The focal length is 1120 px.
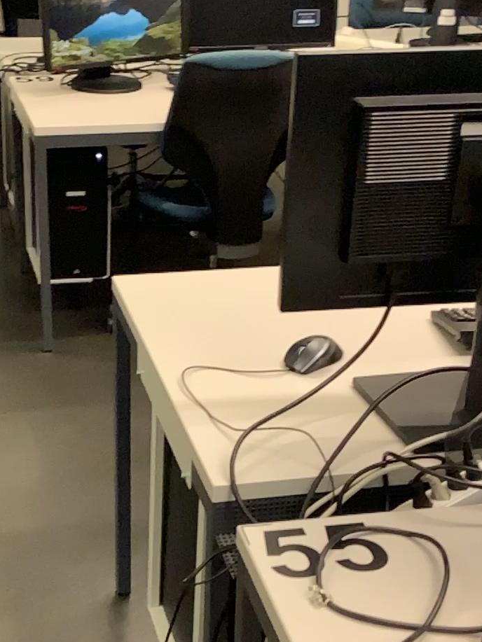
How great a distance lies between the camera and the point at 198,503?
1494mm

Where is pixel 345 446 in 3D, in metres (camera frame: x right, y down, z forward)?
(0.14, 0.17, 1.54)

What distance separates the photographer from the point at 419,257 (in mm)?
1552

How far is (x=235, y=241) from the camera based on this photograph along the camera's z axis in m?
3.38

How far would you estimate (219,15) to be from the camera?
13.0ft

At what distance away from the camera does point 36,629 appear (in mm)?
2268

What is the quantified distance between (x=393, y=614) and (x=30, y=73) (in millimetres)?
3085

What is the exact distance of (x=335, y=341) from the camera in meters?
1.85

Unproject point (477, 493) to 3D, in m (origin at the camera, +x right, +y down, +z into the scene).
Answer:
(0.30, 0.22, 1.47)

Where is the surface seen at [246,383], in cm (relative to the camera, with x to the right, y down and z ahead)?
(1, 9, 171)

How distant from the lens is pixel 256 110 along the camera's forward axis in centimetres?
323

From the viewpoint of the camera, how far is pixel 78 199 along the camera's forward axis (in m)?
3.65

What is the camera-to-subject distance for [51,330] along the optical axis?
3681mm

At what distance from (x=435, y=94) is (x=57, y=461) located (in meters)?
1.73
